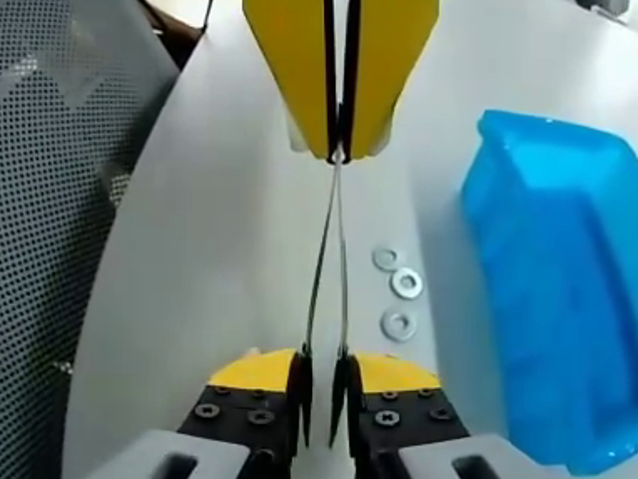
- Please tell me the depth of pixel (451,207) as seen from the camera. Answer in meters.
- I'd say 0.186 m.
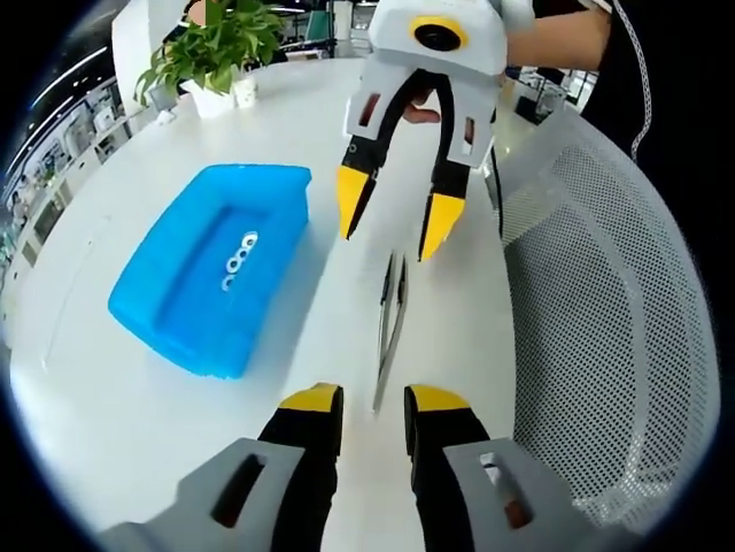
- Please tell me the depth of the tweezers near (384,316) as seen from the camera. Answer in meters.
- I'd say 0.171 m.
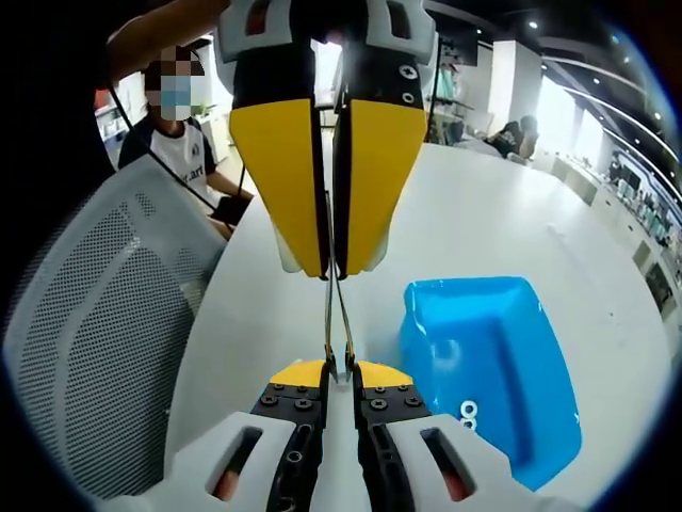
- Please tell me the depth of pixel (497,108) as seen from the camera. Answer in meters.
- I'd say 2.364 m.
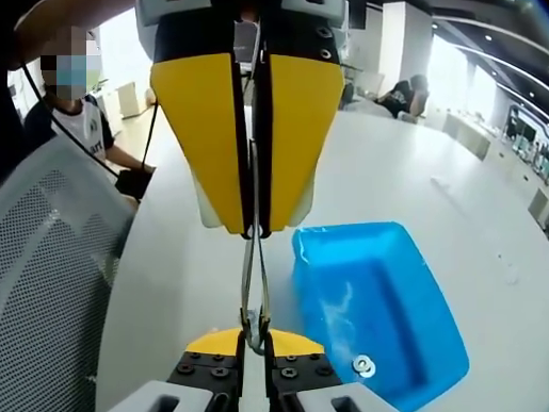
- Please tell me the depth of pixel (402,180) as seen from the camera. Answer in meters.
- I'd say 0.391 m.
